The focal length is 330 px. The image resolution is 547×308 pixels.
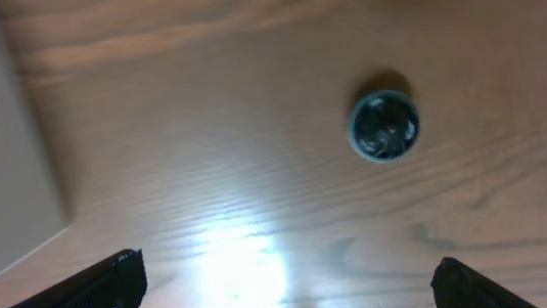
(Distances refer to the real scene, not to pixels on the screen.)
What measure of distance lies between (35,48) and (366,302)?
340 millimetres

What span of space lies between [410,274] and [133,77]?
0.923ft

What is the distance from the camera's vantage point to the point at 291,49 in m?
0.249

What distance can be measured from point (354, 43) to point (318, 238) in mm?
160

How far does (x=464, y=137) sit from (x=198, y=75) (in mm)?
213

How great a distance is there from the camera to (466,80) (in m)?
0.247

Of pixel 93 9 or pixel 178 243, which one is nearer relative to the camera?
pixel 93 9

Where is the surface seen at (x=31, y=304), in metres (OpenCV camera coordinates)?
(-0.047, 0.029, 0.065)

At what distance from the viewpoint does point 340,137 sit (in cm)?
26.1

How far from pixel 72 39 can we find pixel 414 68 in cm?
25.9

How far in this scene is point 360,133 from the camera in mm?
238

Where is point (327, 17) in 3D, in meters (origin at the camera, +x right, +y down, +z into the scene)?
(0.040, -0.100, 0.243)

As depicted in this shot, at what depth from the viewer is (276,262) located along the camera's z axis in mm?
286

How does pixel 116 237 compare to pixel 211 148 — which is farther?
pixel 116 237

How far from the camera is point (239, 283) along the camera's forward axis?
29.3 centimetres

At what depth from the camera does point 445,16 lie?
9.39 inches

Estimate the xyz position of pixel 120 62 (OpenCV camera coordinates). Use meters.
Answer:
(-0.117, -0.069, 0.257)

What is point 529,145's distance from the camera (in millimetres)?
255

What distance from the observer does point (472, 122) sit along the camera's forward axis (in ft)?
0.830

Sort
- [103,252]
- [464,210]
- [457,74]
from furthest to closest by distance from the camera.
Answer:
[103,252] → [464,210] → [457,74]

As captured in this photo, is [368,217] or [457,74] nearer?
[457,74]

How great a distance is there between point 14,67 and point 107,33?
0.258 ft

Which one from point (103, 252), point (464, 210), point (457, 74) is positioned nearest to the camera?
point (457, 74)
